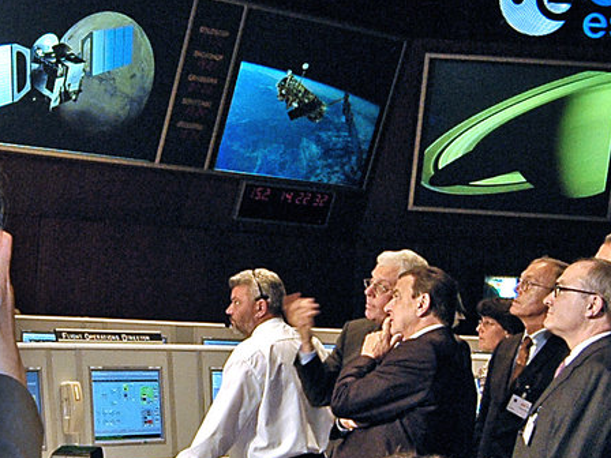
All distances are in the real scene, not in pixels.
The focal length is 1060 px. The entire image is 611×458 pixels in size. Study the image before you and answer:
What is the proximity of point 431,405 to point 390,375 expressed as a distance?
16 centimetres

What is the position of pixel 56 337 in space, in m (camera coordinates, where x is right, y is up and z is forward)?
(-0.96, -0.42, 4.06)

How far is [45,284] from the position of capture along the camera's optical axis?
18.2 feet

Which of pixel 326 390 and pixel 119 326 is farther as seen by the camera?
pixel 119 326

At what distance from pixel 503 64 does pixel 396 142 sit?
753mm

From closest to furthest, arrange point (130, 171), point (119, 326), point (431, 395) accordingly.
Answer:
point (431, 395) < point (119, 326) < point (130, 171)

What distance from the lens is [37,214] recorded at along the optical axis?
5.50 meters

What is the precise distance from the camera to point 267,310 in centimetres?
386

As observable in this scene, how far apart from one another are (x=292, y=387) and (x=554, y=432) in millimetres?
1078

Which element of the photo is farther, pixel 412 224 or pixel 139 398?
pixel 412 224

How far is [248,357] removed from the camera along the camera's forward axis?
3586 millimetres

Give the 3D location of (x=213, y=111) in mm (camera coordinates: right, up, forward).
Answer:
(-485, 621, 5610)

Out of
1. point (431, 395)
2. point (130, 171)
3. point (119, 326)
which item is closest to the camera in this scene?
point (431, 395)

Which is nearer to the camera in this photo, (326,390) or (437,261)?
(326,390)

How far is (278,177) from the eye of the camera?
5.98 metres

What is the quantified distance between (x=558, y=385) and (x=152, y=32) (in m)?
3.08

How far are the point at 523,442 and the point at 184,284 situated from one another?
10.7 ft

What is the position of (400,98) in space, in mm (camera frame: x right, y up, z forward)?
(550, 757, 6260)

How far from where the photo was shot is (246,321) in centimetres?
385

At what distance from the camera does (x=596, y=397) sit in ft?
9.21

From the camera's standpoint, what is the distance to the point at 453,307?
3483 millimetres

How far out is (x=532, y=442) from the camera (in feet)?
9.41

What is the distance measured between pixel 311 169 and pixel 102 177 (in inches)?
48.3
